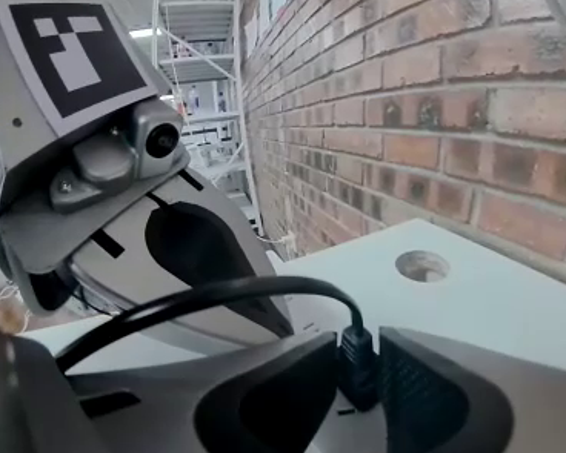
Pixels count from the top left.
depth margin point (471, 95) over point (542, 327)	77 mm
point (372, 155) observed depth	385 mm
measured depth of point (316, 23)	461 mm
